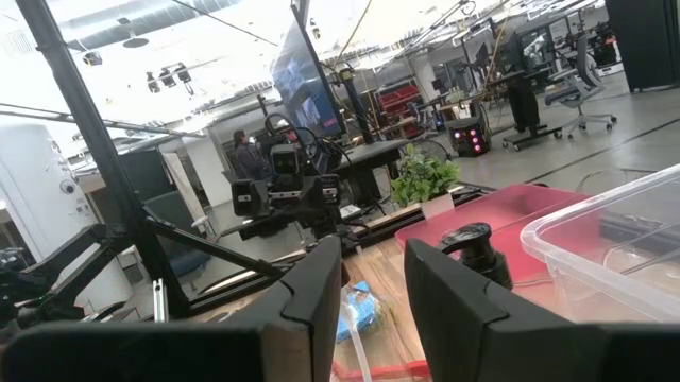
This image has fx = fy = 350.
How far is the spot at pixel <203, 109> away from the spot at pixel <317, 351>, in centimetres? 453.9 cm
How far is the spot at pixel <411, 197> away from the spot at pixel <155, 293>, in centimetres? 57.1 cm
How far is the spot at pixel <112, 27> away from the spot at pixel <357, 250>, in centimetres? 399.0 cm
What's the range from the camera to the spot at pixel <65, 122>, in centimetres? 333.1 cm
